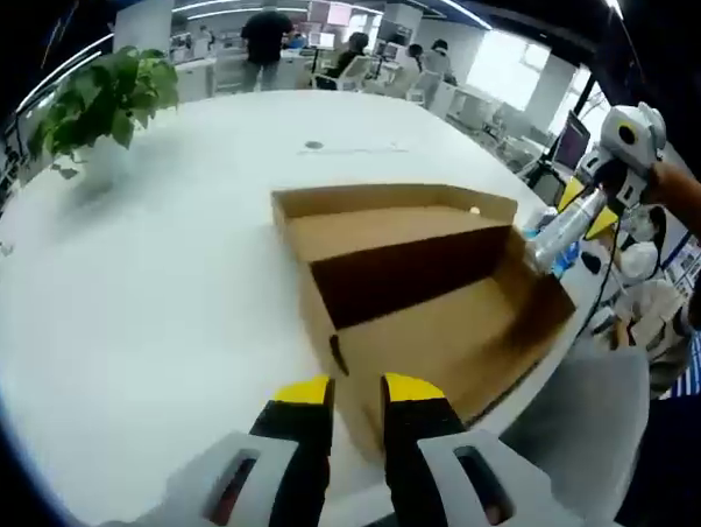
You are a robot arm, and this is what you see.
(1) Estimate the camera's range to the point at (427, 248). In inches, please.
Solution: approx. 9.4 inches
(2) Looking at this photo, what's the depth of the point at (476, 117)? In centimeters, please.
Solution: approx. 354.6 centimeters
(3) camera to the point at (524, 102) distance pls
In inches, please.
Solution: approx. 114.4 inches
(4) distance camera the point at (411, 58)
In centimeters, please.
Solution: approx. 245.8 centimeters
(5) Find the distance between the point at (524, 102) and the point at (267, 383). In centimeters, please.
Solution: approx. 523.8 centimeters
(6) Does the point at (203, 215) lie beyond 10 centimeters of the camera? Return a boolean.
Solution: true
